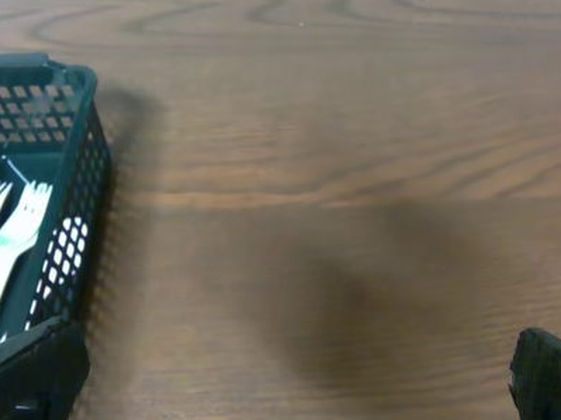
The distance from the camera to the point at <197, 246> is 35.0 cm.
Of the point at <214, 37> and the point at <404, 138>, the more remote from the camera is the point at <214, 37>.
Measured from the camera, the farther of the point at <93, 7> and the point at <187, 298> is the point at <93, 7>.
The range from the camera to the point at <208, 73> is 45.4 cm.
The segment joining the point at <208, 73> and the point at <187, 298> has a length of 23.6 cm.
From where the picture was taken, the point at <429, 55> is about 46.1 cm away.
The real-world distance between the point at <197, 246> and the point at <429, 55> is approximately 30.8 cm.
